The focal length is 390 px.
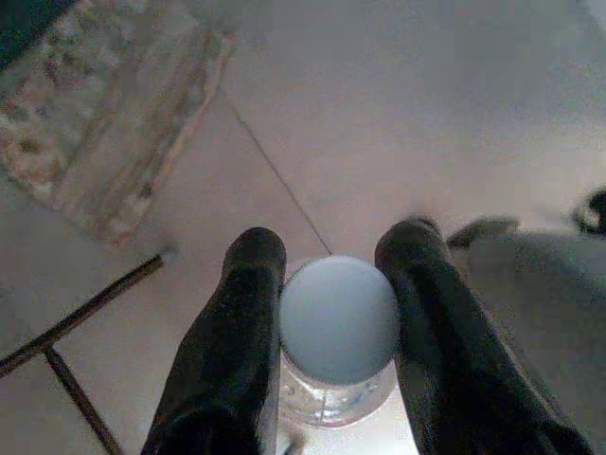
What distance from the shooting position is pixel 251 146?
1.970 feet

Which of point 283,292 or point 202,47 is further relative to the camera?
point 202,47

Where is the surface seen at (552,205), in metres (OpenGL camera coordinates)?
(0.342, 0.030, -0.543)

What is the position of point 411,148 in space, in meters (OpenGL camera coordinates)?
(0.147, 0.113, -0.561)

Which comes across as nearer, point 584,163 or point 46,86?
point 584,163

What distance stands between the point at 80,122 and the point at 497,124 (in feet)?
2.133

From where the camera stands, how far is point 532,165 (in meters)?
0.540

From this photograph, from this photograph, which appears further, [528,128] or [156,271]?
[156,271]

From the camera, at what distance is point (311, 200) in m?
0.598

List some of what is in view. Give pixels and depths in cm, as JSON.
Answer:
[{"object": "patterned beige rug", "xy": [115, 124], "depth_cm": 62.2}, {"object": "round pale blue-grey cap", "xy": [338, 318], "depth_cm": 7.9}]

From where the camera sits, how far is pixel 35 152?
0.646 meters

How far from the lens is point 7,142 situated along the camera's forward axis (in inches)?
25.39

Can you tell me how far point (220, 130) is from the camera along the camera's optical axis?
1.985 ft

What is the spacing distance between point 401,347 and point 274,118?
0.551m

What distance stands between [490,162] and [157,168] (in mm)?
508

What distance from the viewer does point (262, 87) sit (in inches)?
23.08

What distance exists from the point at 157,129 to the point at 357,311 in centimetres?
61.5

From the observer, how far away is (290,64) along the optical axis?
575mm
